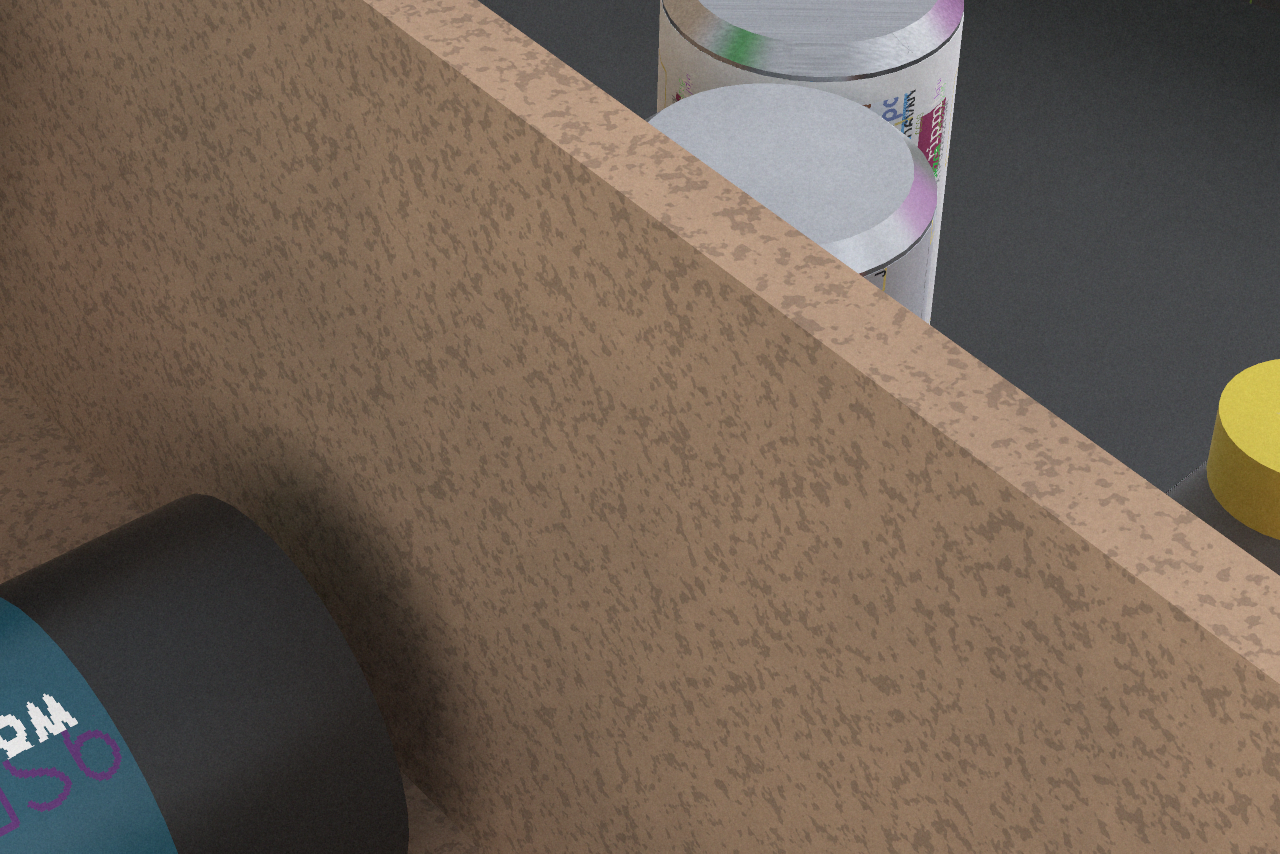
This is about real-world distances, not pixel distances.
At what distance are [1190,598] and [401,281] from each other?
16.3cm

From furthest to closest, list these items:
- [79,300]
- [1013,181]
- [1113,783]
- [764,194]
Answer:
[1013,181]
[79,300]
[764,194]
[1113,783]

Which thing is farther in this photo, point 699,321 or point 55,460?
point 55,460

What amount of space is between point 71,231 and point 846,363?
0.774 feet

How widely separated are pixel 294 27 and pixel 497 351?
60 mm

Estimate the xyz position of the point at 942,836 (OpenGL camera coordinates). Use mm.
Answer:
(41, -56, -392)

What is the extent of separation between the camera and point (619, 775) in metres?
0.462

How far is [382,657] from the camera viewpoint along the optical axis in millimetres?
519

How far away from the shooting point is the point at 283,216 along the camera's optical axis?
477mm

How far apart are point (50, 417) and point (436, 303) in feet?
0.612

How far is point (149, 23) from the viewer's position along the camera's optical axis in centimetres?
48.8

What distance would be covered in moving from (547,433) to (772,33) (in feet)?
0.301

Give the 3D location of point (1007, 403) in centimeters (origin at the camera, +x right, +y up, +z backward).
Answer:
(4.6, 0.3, -35.8)

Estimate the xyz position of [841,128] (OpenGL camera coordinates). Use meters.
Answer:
(0.033, 0.048, -0.464)

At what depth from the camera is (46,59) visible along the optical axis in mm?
530

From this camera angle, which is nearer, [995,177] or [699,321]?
[699,321]

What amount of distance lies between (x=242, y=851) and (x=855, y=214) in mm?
138

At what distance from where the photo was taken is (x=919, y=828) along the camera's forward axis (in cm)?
39.6

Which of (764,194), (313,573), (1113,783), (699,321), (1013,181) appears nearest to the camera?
(1113,783)

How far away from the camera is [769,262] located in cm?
37.9

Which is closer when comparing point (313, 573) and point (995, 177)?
point (313, 573)

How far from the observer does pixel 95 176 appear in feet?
1.752

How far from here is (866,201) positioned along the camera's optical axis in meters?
0.449
